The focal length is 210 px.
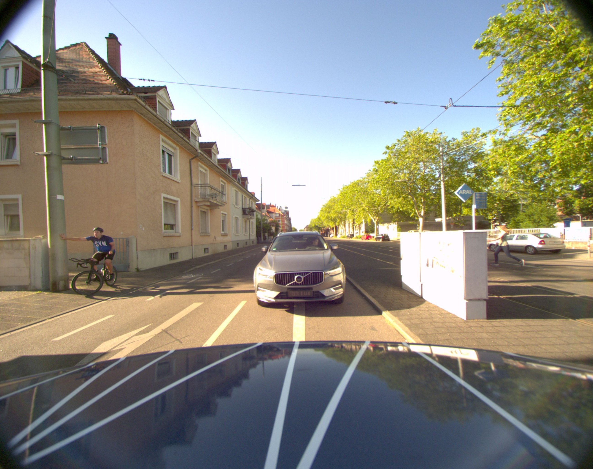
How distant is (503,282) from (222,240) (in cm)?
1879

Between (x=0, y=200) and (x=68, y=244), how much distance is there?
24.5 feet

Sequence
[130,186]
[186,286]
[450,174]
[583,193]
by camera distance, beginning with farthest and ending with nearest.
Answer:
[583,193], [450,174], [130,186], [186,286]

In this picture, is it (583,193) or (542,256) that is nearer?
(542,256)

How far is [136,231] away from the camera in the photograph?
9.36m

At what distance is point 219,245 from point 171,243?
22.3 ft

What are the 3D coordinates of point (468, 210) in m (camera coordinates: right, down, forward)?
(39.57, -6.08, 48.15)

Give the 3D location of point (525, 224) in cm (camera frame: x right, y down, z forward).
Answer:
(2471, -133, 2258)

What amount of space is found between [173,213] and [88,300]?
752cm

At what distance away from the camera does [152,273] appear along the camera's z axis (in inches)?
380

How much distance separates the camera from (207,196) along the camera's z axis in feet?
53.6

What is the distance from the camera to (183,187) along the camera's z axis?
516 inches

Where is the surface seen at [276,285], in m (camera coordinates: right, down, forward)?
(-0.40, 0.89, 3.81)

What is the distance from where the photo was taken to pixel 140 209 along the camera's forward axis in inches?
378

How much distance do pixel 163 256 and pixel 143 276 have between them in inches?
88.9

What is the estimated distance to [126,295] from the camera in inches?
254

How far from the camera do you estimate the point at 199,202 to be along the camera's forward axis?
1478cm

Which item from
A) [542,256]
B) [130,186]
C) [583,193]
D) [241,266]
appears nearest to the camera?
[130,186]

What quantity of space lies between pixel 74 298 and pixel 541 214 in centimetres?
3319

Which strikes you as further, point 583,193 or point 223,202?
point 583,193

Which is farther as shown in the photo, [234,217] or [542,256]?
[234,217]

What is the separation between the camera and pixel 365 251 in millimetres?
17124

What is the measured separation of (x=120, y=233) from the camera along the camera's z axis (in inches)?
364
